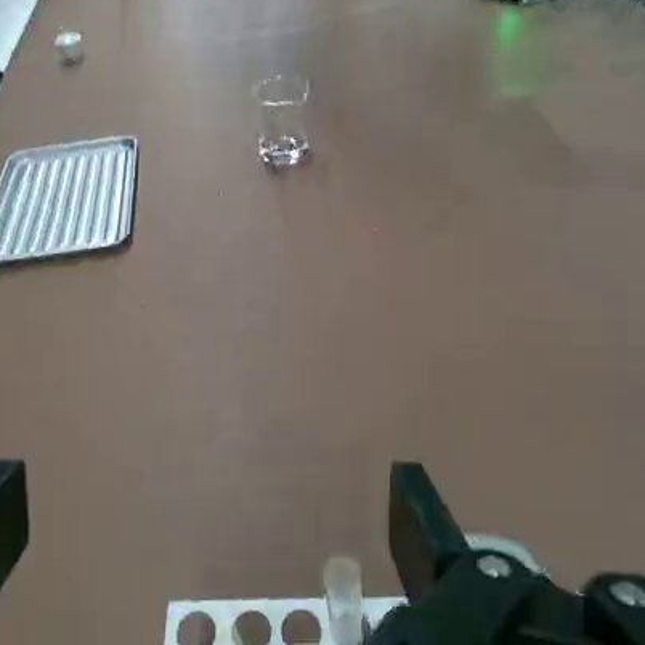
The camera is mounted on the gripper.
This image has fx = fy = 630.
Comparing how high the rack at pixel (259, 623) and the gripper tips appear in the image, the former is lower.
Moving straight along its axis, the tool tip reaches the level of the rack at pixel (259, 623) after 19.0 cm.
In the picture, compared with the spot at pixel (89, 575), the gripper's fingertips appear higher.
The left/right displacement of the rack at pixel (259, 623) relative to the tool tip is 1.3 cm to the right.
